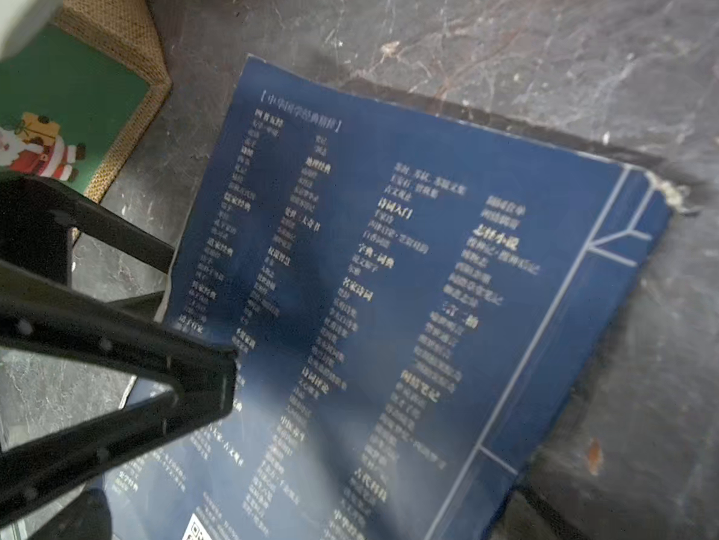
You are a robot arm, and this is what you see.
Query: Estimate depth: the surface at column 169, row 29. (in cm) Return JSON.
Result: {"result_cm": 24.1}
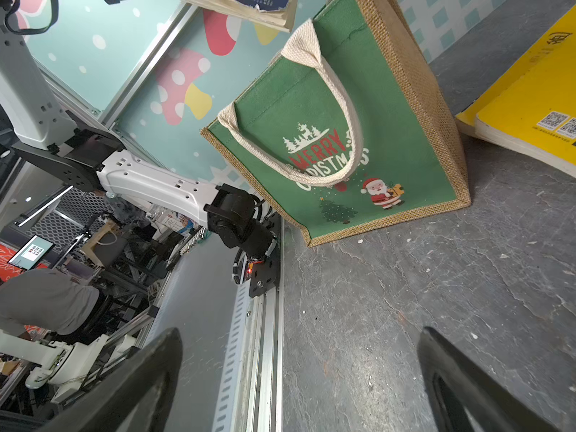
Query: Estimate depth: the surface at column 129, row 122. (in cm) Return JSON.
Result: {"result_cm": 67.4}
